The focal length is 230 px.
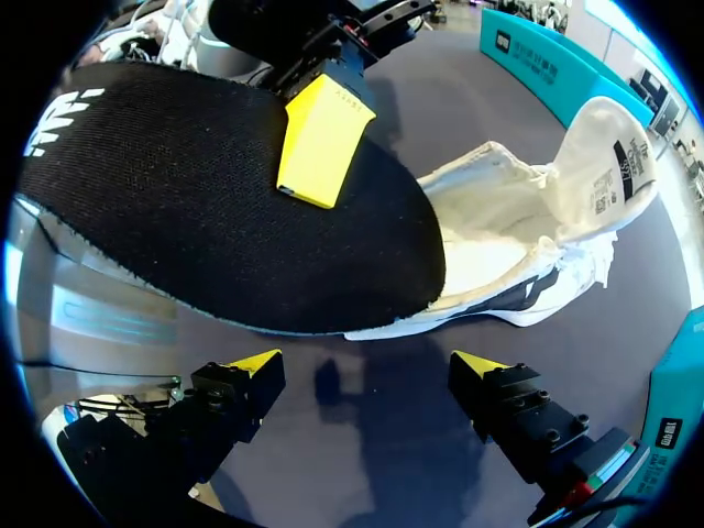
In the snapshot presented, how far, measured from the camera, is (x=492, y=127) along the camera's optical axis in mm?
241

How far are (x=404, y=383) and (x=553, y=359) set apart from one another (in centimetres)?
14.8

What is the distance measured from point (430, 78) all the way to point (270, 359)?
458 mm

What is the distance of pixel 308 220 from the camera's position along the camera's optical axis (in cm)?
6.4

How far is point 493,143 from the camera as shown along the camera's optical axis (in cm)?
8.9

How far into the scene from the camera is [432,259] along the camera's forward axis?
0.111 m

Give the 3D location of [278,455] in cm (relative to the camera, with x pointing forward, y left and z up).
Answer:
(16.6, 9.0, -18.8)

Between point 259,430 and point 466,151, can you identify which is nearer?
point 259,430

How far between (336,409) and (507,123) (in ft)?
1.353

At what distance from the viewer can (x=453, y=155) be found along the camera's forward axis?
0.764ft

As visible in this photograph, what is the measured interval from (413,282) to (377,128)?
0.839ft

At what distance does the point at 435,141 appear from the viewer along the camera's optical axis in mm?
243

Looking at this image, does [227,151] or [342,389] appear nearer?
[227,151]

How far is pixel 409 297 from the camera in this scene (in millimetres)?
91

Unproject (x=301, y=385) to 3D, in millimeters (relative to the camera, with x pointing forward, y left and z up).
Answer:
(187, 60, -105)

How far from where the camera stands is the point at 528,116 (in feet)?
0.793

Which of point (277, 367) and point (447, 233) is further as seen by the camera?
point (447, 233)

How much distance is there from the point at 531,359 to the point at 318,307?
0.667ft

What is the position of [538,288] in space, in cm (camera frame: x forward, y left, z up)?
(12.7, -11.7, -1.2)

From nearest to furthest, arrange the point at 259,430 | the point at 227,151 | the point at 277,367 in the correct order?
the point at 227,151 → the point at 277,367 → the point at 259,430

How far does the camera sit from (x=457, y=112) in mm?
256

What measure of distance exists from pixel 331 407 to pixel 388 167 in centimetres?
19.0

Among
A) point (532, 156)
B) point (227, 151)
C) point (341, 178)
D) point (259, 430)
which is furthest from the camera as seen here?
point (532, 156)
